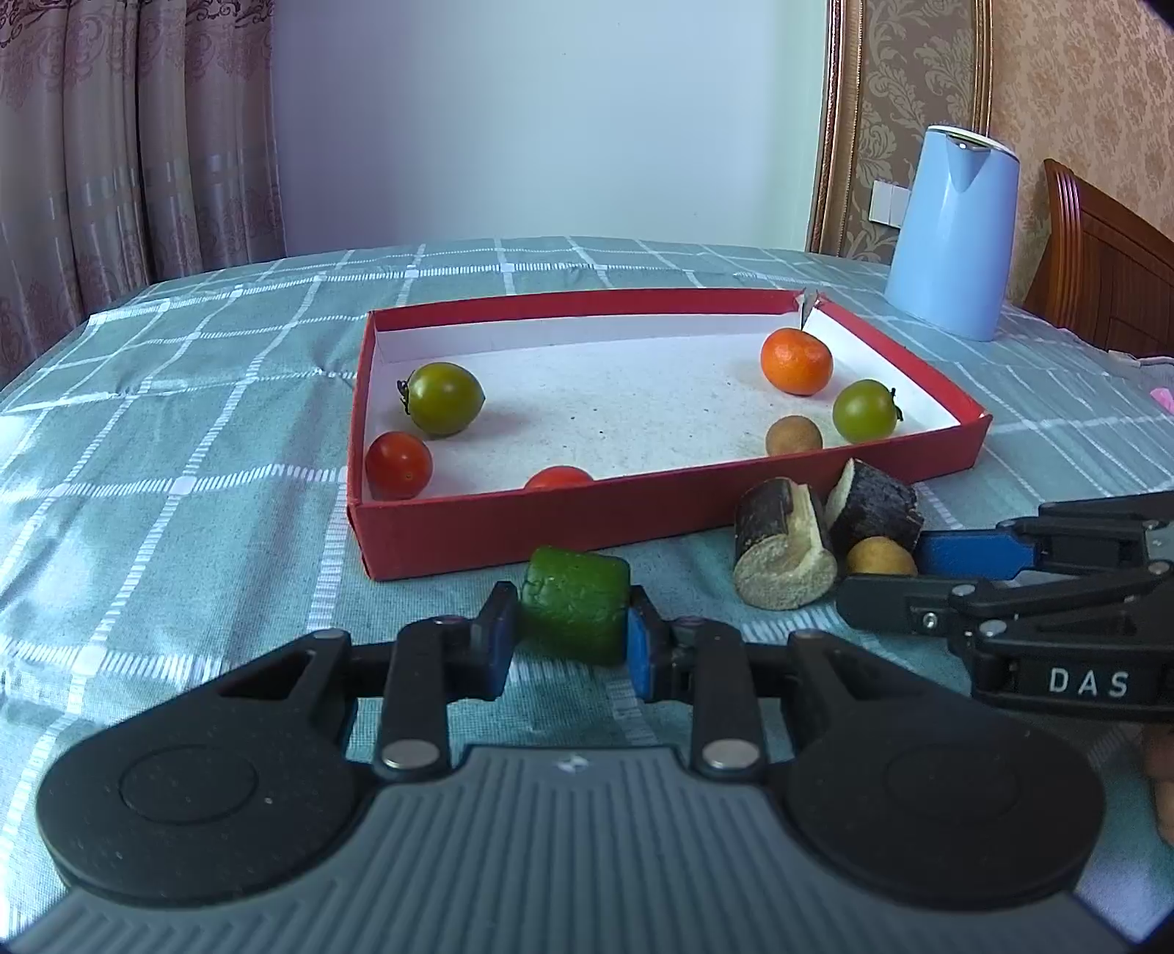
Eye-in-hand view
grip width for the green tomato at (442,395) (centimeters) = 3
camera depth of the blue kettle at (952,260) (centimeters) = 45
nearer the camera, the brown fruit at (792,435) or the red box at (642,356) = brown fruit
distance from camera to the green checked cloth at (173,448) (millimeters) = 231
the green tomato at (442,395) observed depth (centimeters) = 23
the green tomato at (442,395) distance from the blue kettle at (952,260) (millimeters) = 547
